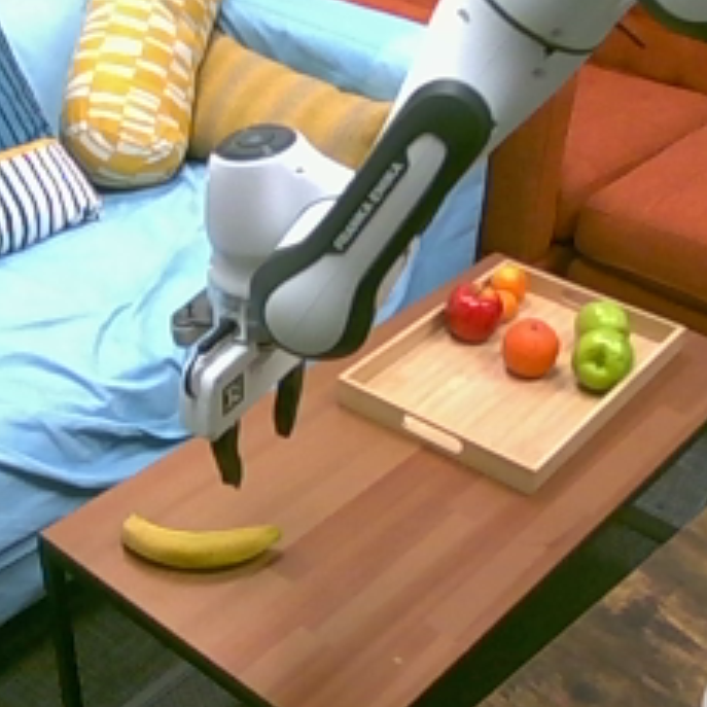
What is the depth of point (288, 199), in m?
0.999
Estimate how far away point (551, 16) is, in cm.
79.6
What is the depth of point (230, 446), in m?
1.142
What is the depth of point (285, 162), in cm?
98.4
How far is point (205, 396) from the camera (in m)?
1.062
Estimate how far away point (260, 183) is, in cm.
98.5
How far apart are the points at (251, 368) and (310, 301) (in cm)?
20.0
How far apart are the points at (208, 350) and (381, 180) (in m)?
0.256
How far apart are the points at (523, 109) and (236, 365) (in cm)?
35.1
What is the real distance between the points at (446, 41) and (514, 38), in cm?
4.7
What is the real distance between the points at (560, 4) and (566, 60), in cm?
5.2
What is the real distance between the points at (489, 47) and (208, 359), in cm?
37.2
